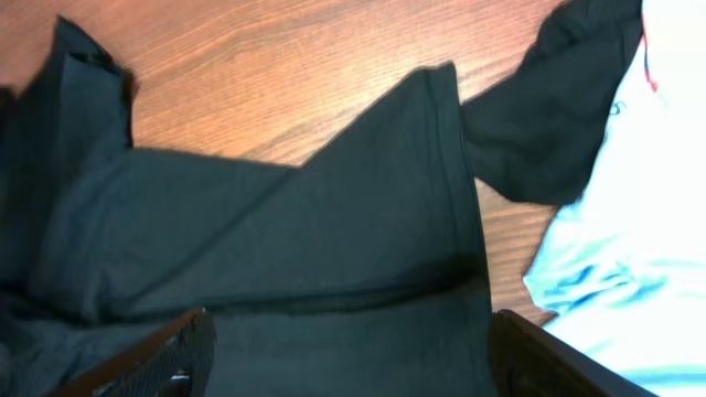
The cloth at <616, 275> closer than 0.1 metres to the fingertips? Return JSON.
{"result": false}

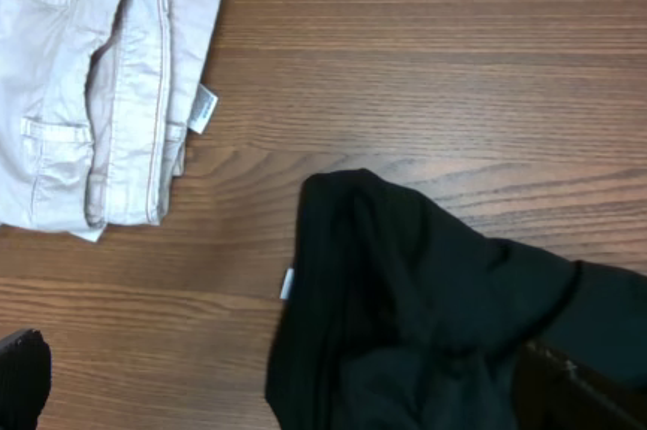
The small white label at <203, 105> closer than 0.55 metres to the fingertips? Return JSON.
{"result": true}

